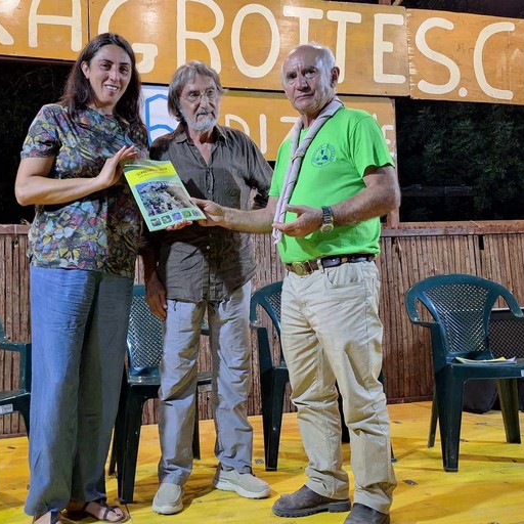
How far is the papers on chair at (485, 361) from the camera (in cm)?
330.3
